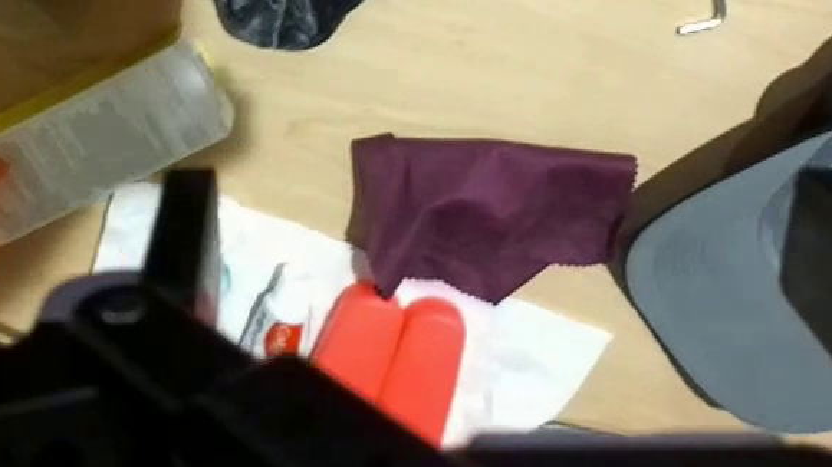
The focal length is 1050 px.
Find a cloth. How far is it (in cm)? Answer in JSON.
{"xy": [474, 209], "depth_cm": 51.1}
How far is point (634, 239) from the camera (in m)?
0.516
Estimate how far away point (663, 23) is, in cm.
50.1
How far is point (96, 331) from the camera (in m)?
0.111
